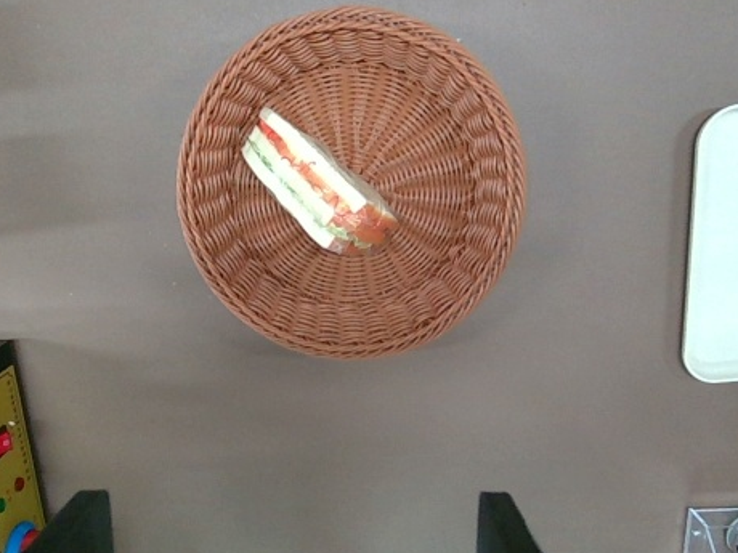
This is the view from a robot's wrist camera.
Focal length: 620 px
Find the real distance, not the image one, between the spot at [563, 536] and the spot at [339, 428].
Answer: 0.278 m
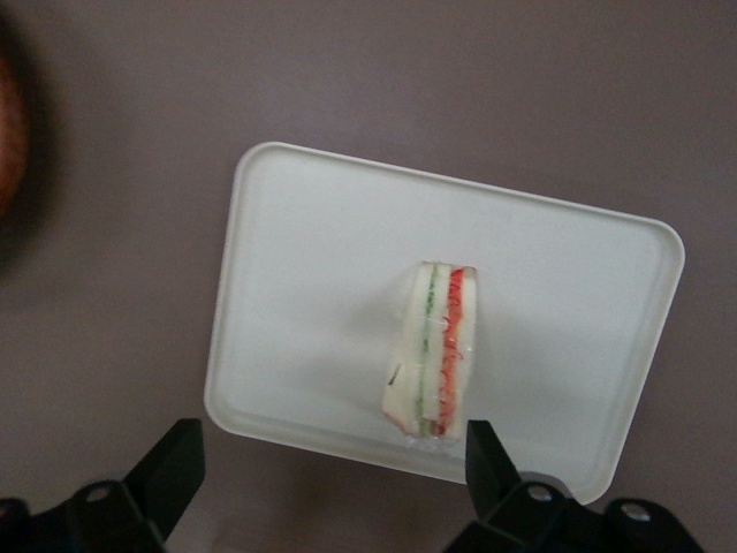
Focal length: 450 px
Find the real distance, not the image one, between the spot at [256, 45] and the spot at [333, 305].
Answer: 0.226 m
